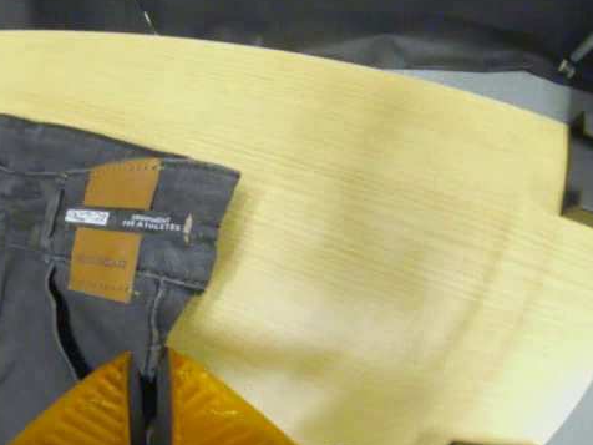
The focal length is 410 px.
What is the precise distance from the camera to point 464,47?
0.92 m

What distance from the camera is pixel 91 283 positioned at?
182 mm

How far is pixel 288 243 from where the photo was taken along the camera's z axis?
19.2 centimetres

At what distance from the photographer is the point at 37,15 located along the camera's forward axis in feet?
1.56

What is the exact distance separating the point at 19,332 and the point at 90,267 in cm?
7.4

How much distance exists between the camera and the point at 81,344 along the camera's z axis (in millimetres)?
178

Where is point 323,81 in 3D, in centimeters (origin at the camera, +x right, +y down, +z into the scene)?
(1.9, -8.4, 20.7)

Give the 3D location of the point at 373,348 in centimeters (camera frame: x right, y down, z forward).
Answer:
(4.0, 6.5, 17.8)

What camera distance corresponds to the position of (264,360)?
0.596 ft

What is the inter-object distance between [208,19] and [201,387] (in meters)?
0.92

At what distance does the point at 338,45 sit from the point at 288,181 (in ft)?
2.87

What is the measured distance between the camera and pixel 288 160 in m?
0.20

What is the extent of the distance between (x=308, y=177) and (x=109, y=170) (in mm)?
106

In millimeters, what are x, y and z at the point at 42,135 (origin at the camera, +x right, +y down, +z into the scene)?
(-158, -63, 211)

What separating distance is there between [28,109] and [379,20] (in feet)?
2.81

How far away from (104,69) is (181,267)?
168mm

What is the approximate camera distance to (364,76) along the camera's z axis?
0.672ft

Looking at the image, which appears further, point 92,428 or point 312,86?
point 312,86

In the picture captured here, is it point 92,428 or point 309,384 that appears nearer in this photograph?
point 92,428

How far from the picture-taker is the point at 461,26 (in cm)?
84.7
